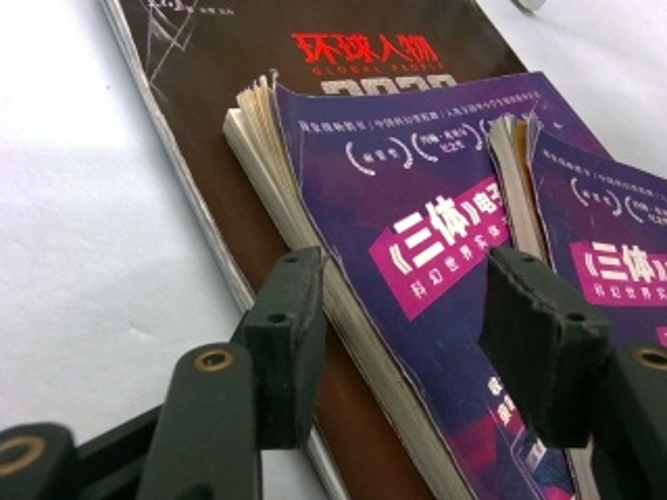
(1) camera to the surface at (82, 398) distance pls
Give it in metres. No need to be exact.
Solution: The camera is separated from the surface at (82, 398) by 0.11 metres.
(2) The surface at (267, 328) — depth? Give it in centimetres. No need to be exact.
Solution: In this image, the depth of the surface at (267, 328) is roughly 7 centimetres.
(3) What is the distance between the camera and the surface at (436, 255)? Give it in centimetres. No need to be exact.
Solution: The surface at (436, 255) appears at a camera distance of 14 centimetres.
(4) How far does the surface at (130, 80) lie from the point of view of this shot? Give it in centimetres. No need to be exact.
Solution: The camera sees the surface at (130, 80) at a depth of 15 centimetres.
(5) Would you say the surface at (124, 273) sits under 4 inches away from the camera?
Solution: No.
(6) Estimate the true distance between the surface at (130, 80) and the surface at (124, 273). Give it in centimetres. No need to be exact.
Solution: The vector from the surface at (130, 80) to the surface at (124, 273) has a length of 7 centimetres.
